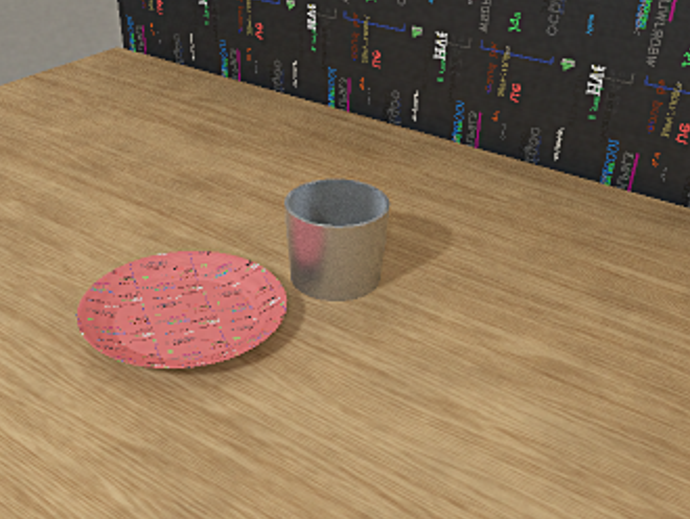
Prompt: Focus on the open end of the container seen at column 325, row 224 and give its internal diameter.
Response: ~3 inches

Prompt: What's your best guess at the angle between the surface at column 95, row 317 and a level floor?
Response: ~26°

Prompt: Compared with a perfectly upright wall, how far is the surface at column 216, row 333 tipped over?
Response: ~90°

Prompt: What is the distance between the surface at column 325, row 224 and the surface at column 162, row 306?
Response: ~6 inches

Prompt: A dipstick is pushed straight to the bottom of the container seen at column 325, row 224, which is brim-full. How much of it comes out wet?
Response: ~3 inches

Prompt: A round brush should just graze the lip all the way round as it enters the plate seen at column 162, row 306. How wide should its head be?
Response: ~7 inches

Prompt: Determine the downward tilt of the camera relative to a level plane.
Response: ~31°

